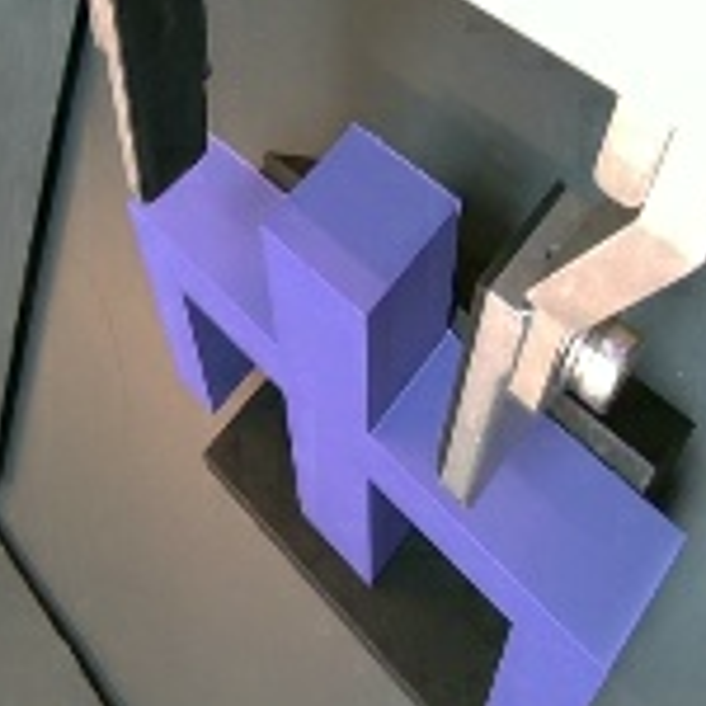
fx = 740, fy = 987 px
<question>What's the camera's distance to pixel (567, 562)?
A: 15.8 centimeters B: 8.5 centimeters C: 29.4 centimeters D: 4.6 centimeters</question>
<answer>A</answer>
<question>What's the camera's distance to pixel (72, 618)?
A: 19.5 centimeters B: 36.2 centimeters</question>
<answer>B</answer>
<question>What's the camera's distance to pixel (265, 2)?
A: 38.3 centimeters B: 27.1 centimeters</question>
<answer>B</answer>
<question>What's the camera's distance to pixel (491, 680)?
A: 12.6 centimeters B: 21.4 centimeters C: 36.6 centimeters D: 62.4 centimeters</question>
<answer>B</answer>
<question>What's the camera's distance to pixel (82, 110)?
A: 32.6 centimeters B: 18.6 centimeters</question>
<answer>A</answer>
